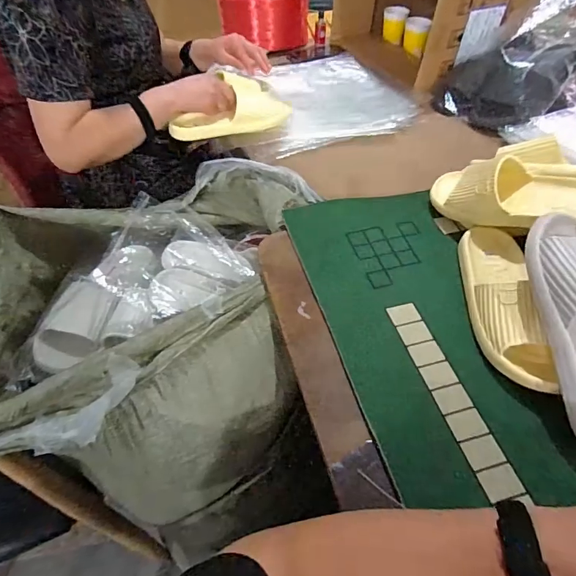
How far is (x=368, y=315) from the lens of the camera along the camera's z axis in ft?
1.782

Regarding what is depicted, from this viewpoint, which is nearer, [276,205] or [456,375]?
[456,375]

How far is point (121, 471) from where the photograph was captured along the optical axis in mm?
548

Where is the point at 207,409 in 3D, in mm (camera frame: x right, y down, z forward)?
(-103, 156, 524)

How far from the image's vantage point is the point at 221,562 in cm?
32.2

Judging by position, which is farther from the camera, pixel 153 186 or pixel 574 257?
pixel 153 186

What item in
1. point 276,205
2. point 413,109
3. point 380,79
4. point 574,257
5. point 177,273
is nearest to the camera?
point 574,257

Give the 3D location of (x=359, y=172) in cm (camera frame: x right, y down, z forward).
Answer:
(14.5, -23.5, 83.3)

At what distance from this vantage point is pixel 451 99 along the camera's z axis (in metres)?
0.915

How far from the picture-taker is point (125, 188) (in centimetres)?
87.1

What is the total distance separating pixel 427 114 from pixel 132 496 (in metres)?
0.894

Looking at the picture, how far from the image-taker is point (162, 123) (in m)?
0.760

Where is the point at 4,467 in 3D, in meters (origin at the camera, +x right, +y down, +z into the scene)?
(-0.321, 0.203, 0.463)

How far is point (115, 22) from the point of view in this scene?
74.5cm

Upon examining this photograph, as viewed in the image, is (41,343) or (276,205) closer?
(41,343)

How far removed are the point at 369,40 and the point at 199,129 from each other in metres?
0.694

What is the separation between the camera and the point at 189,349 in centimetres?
53.5

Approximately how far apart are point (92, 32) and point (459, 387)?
798mm

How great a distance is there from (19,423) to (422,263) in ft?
1.775

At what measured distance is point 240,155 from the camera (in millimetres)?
801

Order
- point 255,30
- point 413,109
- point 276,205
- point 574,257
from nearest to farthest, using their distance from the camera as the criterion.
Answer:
point 574,257
point 276,205
point 413,109
point 255,30

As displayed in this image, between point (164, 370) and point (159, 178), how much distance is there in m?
0.523

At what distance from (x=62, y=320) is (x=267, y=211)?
364 millimetres
